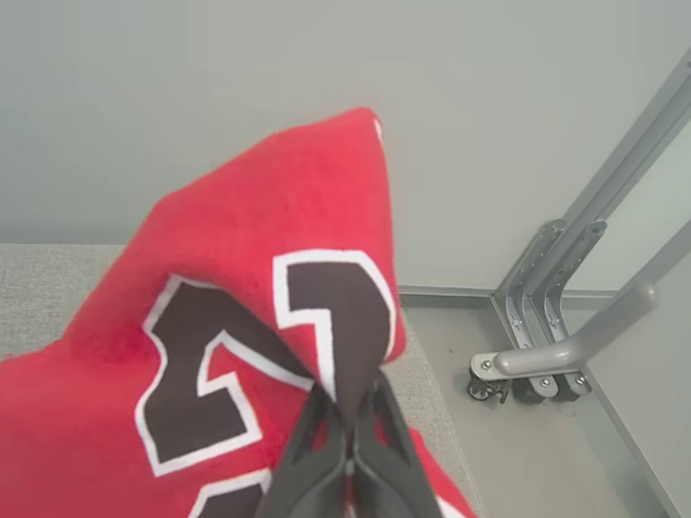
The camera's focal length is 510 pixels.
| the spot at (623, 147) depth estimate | 0.676 meters. |
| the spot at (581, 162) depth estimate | 0.688 meters. |
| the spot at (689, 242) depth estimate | 0.616 meters. |
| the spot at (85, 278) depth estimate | 0.312 meters. |
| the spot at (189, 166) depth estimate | 0.588 meters. |
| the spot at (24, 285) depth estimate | 0.296 meters. |
